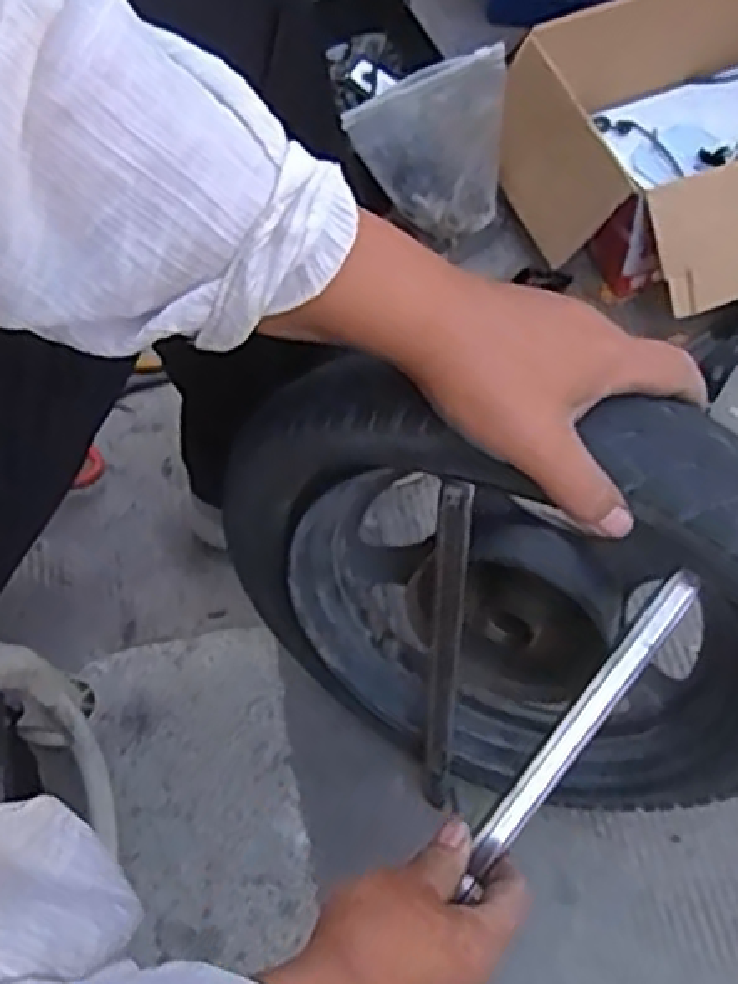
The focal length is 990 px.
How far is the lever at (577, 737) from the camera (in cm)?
47.2
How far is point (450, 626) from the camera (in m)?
0.582
